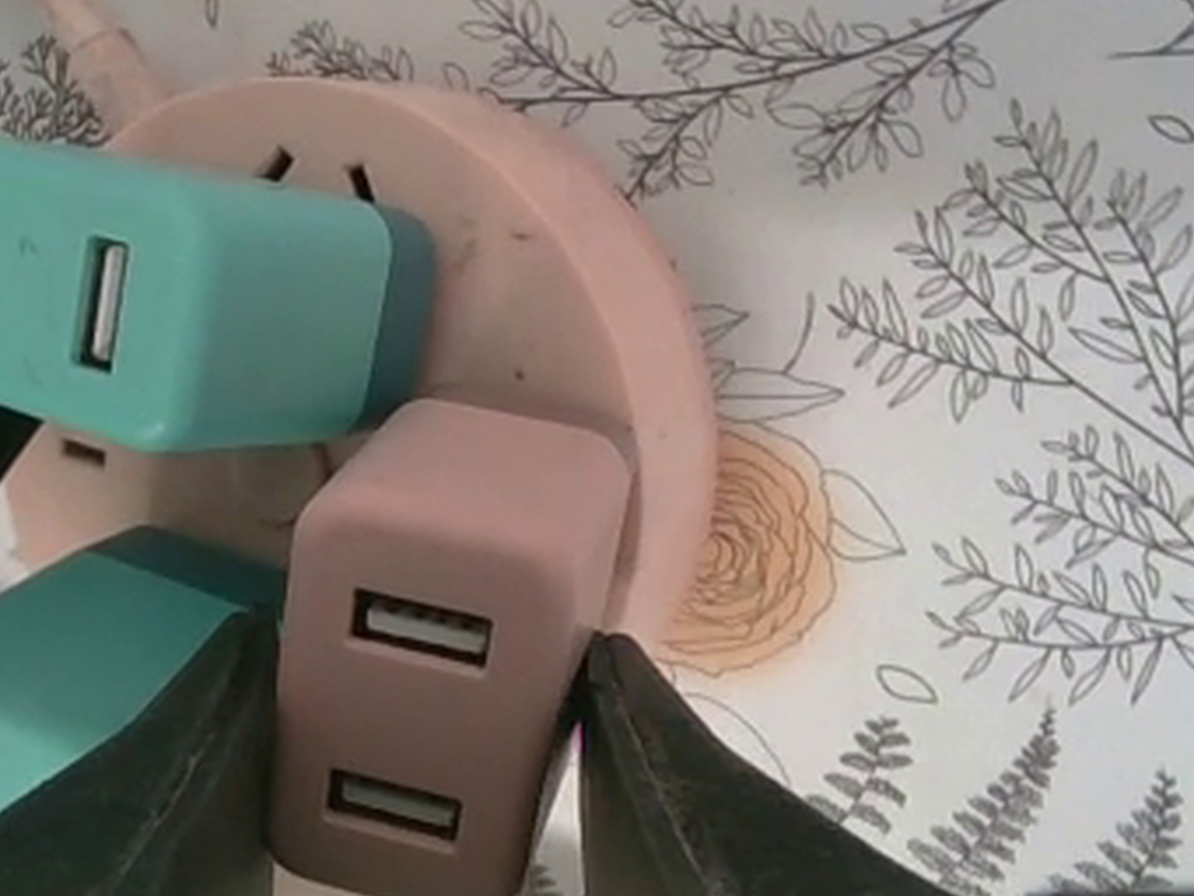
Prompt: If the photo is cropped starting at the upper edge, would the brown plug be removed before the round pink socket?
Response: no

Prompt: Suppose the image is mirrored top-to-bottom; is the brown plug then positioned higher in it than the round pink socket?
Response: yes

